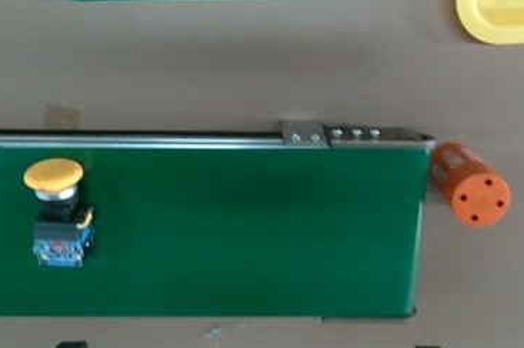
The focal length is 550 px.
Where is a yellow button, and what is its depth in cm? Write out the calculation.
Position in the image: (56, 174)
Edges: (24, 176), (82, 176)
Size in the image = 82 − 24 = 58 px
True size ≈ 4.0 cm
Distance from the camera = focal length × true size / size in the image = 550 × 4.0 / 58 = 37.9 cm
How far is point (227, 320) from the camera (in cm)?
54.5
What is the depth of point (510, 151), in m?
0.494
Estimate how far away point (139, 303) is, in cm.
45.1
